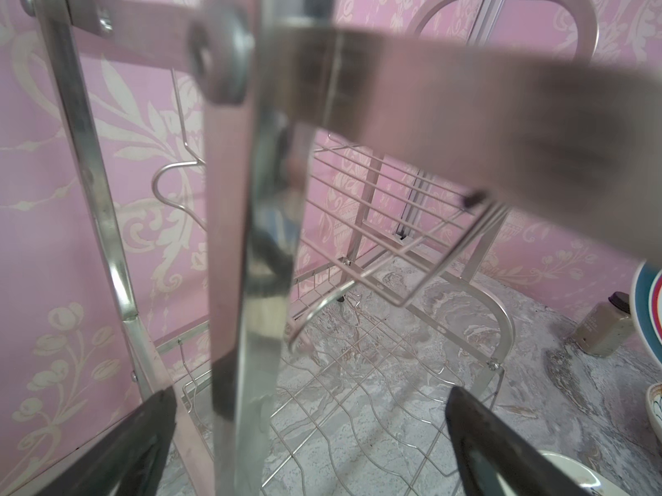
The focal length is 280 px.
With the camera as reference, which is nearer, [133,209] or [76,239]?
[76,239]

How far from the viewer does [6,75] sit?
13.3cm

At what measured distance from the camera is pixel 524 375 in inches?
17.97

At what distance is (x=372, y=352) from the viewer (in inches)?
16.74

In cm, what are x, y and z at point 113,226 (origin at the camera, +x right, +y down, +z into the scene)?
(-14.8, -1.4, 17.9)

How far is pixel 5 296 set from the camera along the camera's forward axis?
0.169 metres

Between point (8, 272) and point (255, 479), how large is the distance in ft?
0.670

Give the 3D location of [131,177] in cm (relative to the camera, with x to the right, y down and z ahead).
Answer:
(-15.2, -5.1, 20.1)

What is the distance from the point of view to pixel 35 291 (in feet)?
0.596

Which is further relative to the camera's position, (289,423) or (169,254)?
(289,423)

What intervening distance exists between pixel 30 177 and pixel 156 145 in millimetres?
77

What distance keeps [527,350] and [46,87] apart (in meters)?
0.661

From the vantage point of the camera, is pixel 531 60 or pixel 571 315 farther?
pixel 571 315

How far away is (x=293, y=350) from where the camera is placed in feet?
1.208

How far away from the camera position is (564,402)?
43.1cm

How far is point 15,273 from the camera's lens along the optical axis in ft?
0.552

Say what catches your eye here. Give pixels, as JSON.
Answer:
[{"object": "upright post", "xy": [244, 257]}]

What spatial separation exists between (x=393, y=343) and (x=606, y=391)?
13.16 inches
